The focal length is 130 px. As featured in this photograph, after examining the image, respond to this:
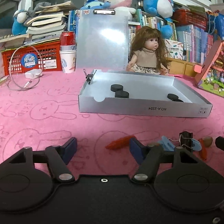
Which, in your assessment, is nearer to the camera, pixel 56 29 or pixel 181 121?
pixel 181 121

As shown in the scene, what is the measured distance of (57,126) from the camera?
0.199 m

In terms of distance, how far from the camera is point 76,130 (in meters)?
0.197

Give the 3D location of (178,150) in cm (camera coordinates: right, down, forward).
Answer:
(5.1, 2.9, 8.6)

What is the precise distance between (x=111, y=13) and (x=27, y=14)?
475 millimetres

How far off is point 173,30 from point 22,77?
814 millimetres

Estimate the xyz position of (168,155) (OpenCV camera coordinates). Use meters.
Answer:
(0.043, 0.032, 0.086)

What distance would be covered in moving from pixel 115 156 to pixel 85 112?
11.3cm

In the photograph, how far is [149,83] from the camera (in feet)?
1.388

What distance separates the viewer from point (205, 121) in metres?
0.243

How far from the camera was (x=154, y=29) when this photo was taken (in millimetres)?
443

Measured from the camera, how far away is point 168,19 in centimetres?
55.1

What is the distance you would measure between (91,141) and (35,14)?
2.427ft

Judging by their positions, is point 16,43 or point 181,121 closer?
point 181,121

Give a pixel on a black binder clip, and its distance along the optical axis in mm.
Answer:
(185,140), 159 mm

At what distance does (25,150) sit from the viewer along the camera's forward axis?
78 mm

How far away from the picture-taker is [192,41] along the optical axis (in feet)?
1.768

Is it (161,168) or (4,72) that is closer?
(161,168)

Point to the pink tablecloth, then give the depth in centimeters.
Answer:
(35,120), 20.5 centimeters

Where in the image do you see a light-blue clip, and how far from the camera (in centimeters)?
[167,144], 16.0 centimeters
